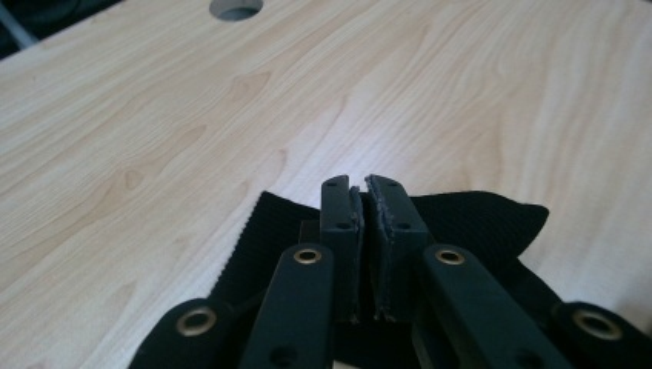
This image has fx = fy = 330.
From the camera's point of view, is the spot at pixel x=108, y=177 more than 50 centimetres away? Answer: No
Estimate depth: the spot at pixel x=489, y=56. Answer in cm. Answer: Around 26.9 centimetres
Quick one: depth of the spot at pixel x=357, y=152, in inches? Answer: Around 8.8 inches
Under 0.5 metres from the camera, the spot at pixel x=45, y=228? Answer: Yes
